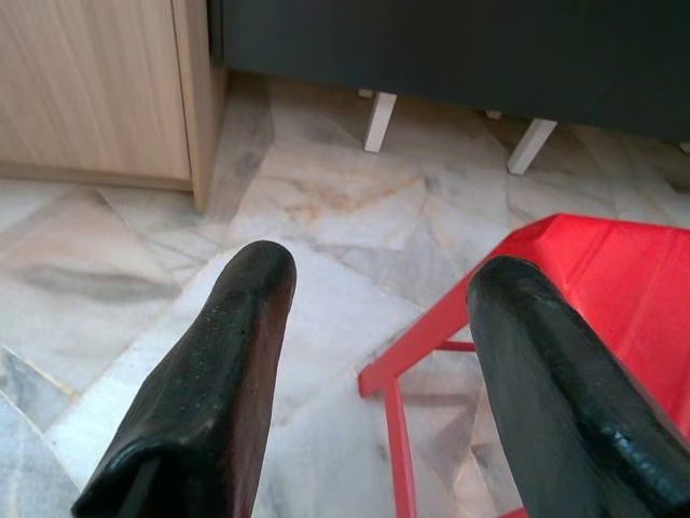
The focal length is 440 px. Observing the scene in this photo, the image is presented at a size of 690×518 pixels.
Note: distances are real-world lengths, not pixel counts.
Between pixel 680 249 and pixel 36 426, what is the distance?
786 mm

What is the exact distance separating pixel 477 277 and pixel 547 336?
31 millimetres

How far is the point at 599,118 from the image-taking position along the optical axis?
941 millimetres

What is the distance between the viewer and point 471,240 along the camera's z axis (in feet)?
3.240

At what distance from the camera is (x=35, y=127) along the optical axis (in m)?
0.689

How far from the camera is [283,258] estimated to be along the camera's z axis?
0.321 ft

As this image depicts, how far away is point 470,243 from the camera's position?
0.983 metres

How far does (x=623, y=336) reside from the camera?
1.005 ft

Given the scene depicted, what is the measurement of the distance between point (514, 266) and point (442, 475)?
2.202 feet

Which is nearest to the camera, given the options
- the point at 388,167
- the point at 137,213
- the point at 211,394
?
the point at 211,394

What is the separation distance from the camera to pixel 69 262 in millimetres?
749

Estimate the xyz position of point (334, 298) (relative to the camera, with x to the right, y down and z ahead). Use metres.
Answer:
(-0.022, 0.075, 0.817)

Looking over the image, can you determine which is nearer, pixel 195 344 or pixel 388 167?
pixel 195 344

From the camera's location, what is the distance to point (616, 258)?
0.359 meters

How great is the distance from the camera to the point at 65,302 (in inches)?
27.75

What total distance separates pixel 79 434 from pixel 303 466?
0.313 metres

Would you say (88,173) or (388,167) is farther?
(388,167)

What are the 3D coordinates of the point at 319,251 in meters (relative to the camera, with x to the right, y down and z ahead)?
(-0.053, -0.013, 0.877)

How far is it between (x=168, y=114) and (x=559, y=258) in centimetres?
60.6

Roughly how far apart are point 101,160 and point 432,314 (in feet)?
2.033

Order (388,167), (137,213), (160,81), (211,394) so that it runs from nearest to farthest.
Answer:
1. (211,394)
2. (160,81)
3. (137,213)
4. (388,167)

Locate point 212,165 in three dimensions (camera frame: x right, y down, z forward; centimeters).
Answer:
(-28.2, -19.6, 92.2)

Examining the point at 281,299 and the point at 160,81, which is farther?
the point at 160,81
